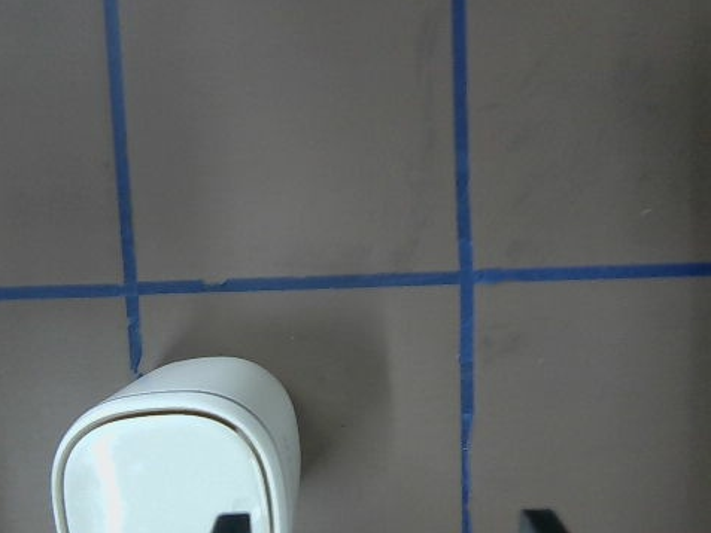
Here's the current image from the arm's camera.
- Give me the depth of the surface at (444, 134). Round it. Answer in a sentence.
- I'd say 49 cm.
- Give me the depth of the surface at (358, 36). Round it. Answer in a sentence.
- I'd say 48 cm.
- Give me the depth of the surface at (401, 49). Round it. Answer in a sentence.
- I'd say 48 cm.
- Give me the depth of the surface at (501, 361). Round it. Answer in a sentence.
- I'd say 50 cm.
